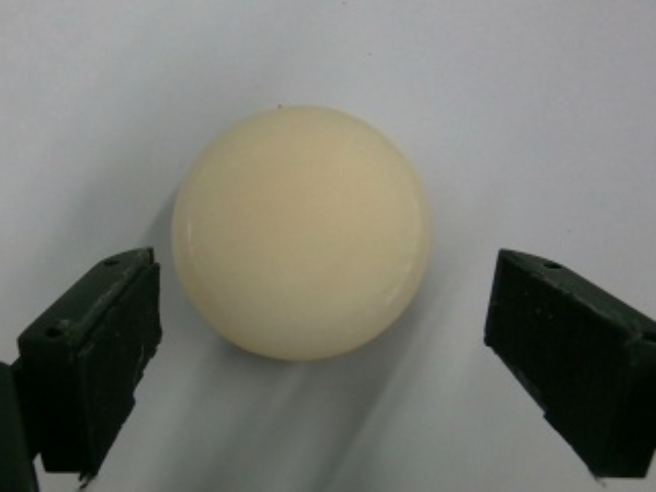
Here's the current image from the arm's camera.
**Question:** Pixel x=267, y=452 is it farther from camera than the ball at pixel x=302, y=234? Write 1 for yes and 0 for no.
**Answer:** 1

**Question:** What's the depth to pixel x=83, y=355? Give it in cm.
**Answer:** Roughly 6.1 cm from the viewpoint.

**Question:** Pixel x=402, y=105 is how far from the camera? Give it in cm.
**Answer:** 15.5 cm or so.

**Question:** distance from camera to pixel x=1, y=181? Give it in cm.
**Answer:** 13.8 cm, roughly.

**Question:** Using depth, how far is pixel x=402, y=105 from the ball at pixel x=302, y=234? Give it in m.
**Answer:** ~0.071 m

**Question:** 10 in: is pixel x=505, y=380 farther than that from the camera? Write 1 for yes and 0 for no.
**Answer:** 0

